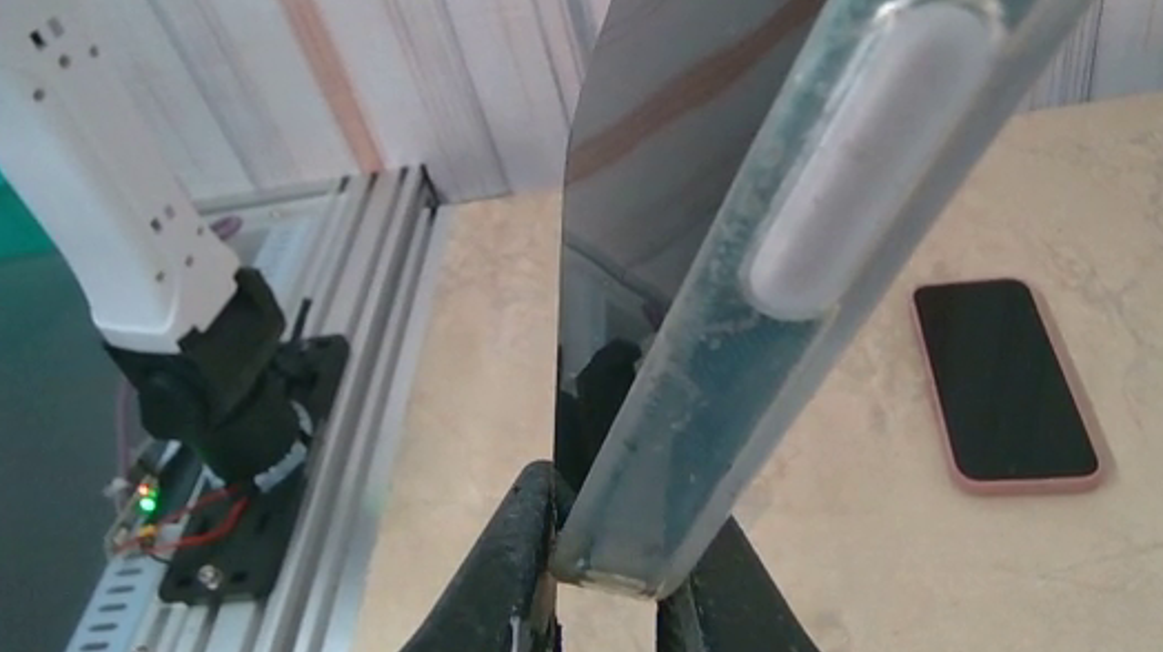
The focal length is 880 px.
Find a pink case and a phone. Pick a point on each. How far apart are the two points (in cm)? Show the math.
Pink case: pixel (1066, 484), depth: about 43.9 cm
Phone: pixel (1017, 429), depth: about 46.5 cm
Offset across the image: about 2.5 cm
Depth offset = 46.5 - 43.9 = 2.6 cm
Distance = sqrt(offset across the image^2 + depth offset^2) = sqrt(2.5^2 + 2.6^2) = 3.6 cm
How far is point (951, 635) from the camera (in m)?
0.402
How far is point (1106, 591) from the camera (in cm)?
40.3
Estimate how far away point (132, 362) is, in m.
0.485
